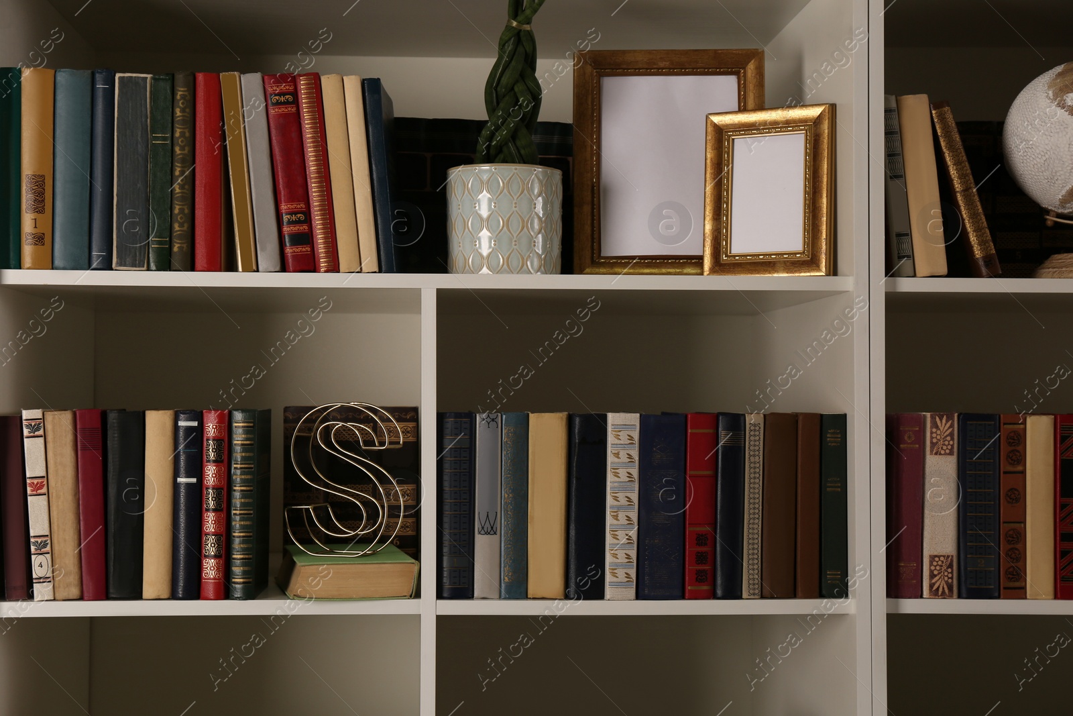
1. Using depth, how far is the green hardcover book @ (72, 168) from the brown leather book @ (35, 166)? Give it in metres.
0.04 m
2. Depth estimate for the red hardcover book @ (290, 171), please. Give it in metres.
1.23 m
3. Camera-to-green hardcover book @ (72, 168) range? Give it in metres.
1.20 m
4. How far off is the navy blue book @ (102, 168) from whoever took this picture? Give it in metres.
1.20 m
